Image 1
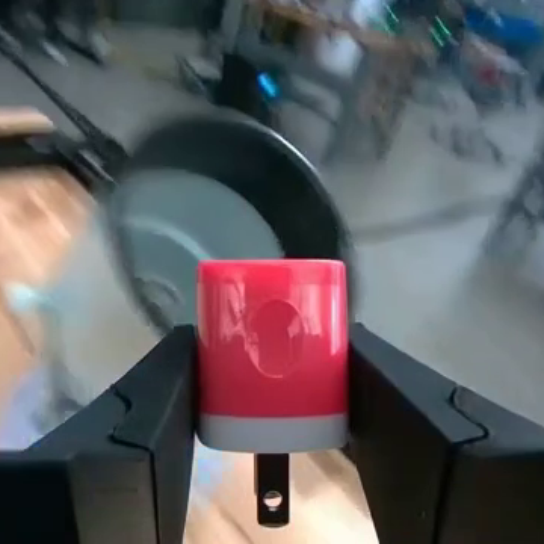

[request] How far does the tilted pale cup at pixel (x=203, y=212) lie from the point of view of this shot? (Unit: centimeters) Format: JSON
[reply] {"value_cm": 22}
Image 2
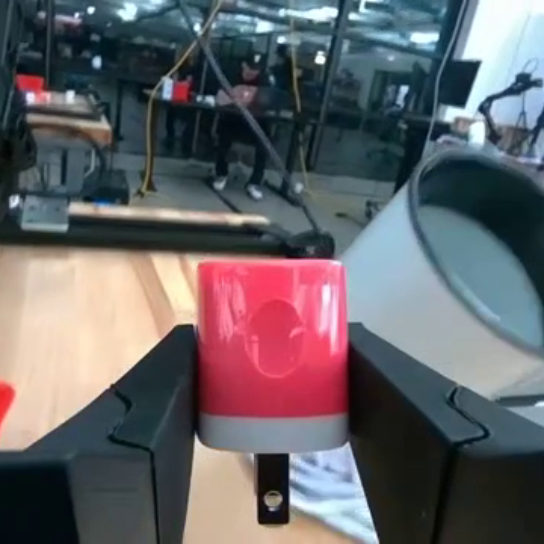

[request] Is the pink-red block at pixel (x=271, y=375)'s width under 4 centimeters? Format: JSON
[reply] {"value": true}
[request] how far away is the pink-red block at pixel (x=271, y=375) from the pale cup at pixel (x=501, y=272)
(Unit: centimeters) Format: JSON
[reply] {"value_cm": 22}
